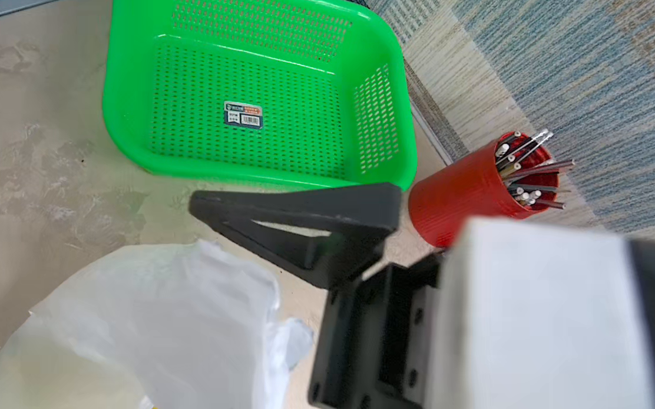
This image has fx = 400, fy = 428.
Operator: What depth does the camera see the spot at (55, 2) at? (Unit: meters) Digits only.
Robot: 0.476
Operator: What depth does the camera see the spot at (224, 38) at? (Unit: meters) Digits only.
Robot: 0.557
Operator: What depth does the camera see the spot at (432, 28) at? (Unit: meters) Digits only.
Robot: 0.709
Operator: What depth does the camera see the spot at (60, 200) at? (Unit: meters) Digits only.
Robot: 0.403
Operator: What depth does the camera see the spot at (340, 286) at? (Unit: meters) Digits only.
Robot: 0.179
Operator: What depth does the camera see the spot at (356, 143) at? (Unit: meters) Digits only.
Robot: 0.610
